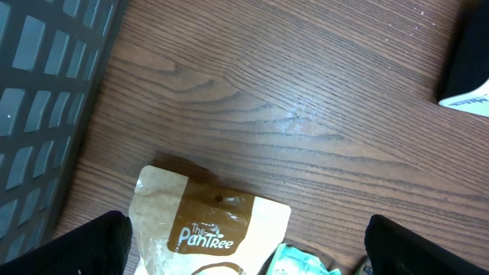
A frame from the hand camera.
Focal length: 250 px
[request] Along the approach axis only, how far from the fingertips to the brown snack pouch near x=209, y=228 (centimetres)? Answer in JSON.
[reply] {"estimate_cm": 9.7}
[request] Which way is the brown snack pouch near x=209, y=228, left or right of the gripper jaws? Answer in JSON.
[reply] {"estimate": "left"}
